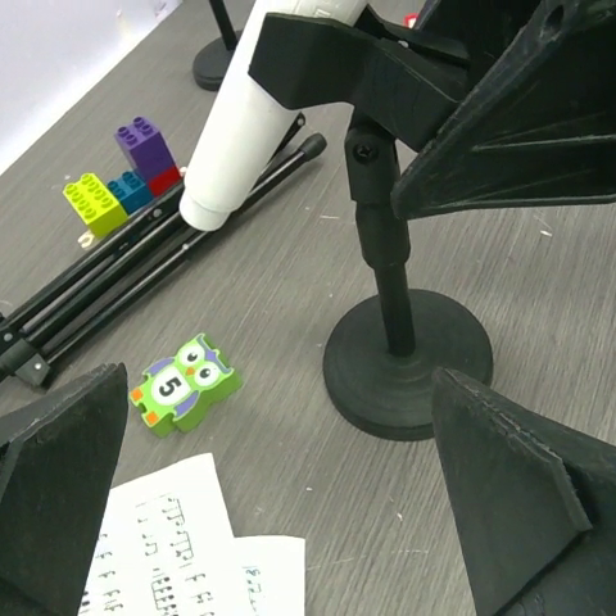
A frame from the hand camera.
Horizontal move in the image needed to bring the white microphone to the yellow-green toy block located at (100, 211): left.
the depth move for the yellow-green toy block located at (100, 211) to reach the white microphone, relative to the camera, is closer
